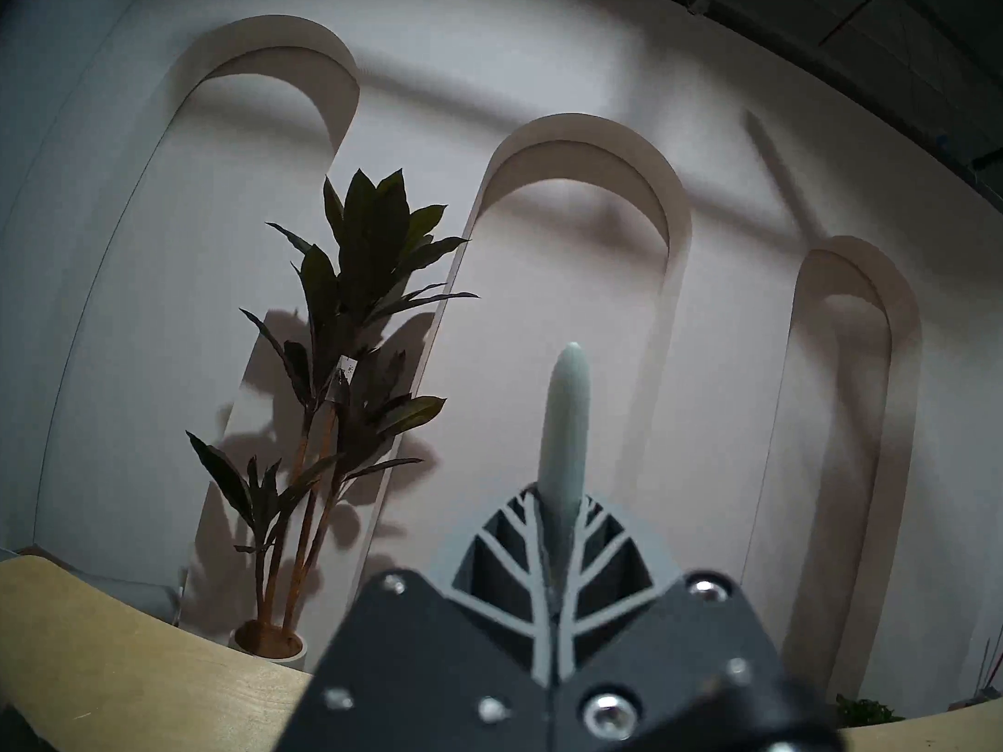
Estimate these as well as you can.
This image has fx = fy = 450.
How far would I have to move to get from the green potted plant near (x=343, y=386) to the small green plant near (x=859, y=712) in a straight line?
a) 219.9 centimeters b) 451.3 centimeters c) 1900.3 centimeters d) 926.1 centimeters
a
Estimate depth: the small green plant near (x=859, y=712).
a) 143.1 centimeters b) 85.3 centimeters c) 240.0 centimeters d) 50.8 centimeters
a
